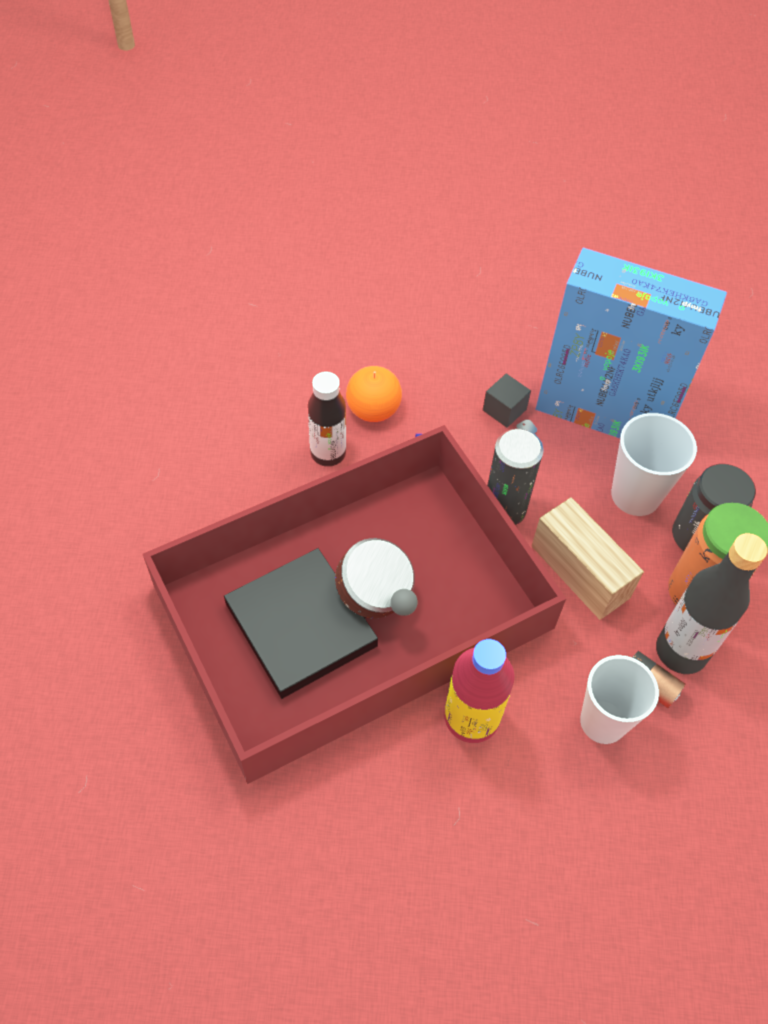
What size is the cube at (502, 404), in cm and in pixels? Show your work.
Actual size ≈ 5.5 cm
Edge pixels: (493, 418), (519, 382)
Apparent size = √((519 - 493)² + (418 - 382)²) = 44 px
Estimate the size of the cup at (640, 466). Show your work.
Actual size ≈ 12.3 cm
Edge pixels: (614, 501), (677, 420)
Apparent size = √((677 - 614)² + (501 - 420)²) = 103 px
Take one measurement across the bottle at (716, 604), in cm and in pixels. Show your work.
Actual size ≈ 5.7 cm
Edge pixels: (689, 586), (739, 619)
Apparent size = √((739 - 689)² + (619 - 586)²) = 60 px
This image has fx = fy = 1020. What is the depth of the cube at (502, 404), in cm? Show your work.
Depth = focal length × actual size / apparent size = 1020 × 5.5 / 44 = 127.5 cm
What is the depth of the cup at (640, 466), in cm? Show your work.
Depth = focal length × actual size / apparent size = 1020 × 12.3 / 103 = 121.8 cm
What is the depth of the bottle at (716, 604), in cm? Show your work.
Depth = focal length × actual size / apparent size = 1020 × 5.7 / 60 = 96.9 cm
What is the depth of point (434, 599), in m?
1.170
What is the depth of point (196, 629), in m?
1.142
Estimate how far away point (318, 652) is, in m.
1.107
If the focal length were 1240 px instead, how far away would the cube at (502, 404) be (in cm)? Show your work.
Depth = focal length × actual size / apparent size = 1240 × 5.5 / 44 = 155.0 cm
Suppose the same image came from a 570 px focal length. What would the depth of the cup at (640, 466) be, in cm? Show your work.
Depth = focal length × actual size / apparent size = 570 × 12.3 / 103 = 68.1 cm
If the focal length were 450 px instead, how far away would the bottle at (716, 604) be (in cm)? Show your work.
Depth = focal length × actual size / apparent size = 450 × 5.7 / 60 = 42.8 cm
